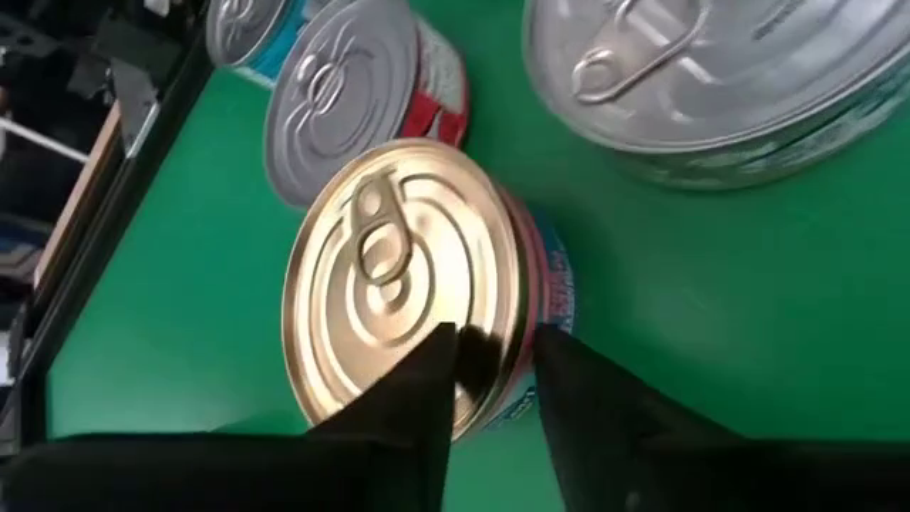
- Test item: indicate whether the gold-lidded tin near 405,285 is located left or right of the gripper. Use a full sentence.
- From the hand's current position, the gold-lidded tin near 405,285 is to the left.
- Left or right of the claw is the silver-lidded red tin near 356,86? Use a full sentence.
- The lateral correction needed for the silver-lidded red tin near 356,86 is to the left.
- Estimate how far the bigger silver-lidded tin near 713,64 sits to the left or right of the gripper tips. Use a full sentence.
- Compared with the fingertips, the bigger silver-lidded tin near 713,64 sits off to the side by 4.1 centimeters to the right.
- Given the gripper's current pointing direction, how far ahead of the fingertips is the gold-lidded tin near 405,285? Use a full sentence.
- The axial distance from the jaws to the gold-lidded tin near 405,285 is 0.8 centimeters.
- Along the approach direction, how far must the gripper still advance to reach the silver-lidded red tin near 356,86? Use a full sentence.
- The along-axis distance from the fingertips to the silver-lidded red tin near 356,86 works out to 7.4 centimeters.
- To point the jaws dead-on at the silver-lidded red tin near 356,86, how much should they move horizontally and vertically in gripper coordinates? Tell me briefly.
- Move 4.6 centimeters to the left and 5.8 centimeters up.
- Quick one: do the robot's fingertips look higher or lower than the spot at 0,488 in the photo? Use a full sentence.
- In the photo, the robot's fingertips appear higher than the spot at 0,488.
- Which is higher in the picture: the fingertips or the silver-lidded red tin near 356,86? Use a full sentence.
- In the picture, the silver-lidded red tin near 356,86 appears higher than the fingertips.
